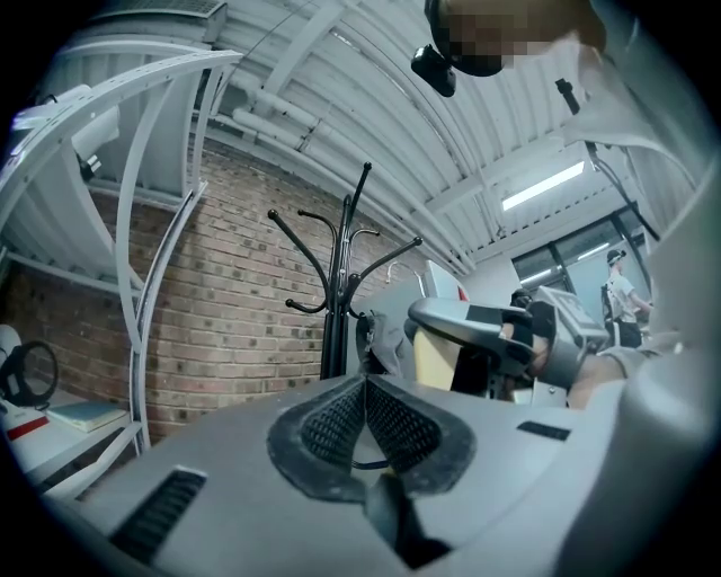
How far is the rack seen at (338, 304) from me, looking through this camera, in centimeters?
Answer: 37.1 centimeters
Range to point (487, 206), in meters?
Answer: 1.954 meters
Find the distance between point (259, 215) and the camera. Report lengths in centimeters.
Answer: 82.3 centimeters
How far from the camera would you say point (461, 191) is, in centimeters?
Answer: 159.5 centimeters
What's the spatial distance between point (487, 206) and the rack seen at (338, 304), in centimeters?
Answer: 269.7 centimeters
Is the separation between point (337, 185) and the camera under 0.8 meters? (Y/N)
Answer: N
